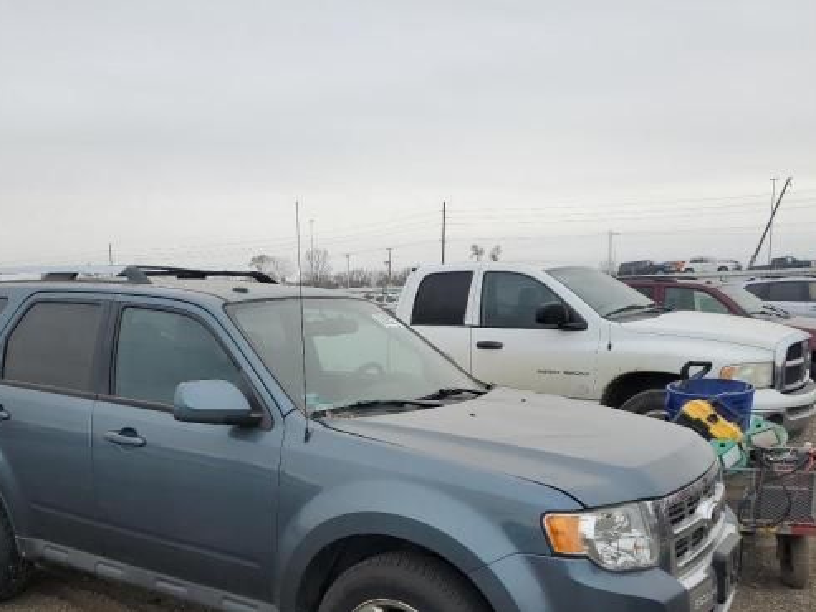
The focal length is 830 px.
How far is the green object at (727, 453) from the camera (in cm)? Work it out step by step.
Edge pixels: (713, 448), (746, 448)
Actual size ≈ 18.0 cm
Size in pixels = 746 − 713 = 33 px
Distance from the camera = focal length × actual size ÷ size in pixels = 830 × 18.0 ÷ 33 = 452.7 cm
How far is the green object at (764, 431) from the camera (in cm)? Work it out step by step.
Edge pixels: (749, 427), (788, 442)
Actual size ≈ 25.6 cm
Size in pixels = √((788 − 749)² + (442 − 427)²) = 42 px
Distance from the camera = focal length × actual size ÷ size in pixels = 830 × 25.6 ÷ 42 = 505.9 cm
